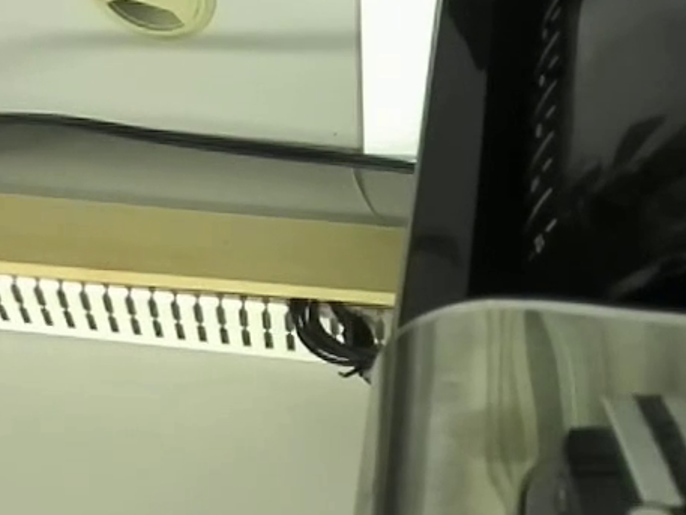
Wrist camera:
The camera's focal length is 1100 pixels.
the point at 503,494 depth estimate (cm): 17
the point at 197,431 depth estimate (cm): 64
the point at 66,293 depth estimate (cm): 65
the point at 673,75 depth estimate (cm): 27
